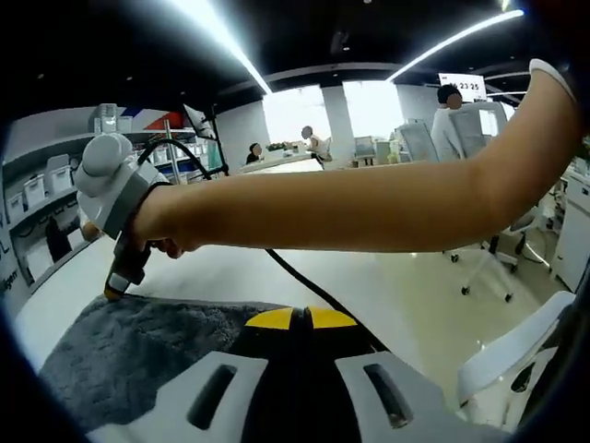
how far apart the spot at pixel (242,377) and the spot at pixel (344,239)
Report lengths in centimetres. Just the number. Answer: 9.4
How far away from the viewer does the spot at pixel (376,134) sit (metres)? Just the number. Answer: 4.750
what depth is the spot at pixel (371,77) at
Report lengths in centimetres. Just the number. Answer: 418.0
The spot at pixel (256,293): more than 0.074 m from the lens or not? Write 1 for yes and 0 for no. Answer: 1
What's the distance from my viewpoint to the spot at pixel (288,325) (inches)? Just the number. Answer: 3.5
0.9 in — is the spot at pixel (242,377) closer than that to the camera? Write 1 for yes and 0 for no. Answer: 0
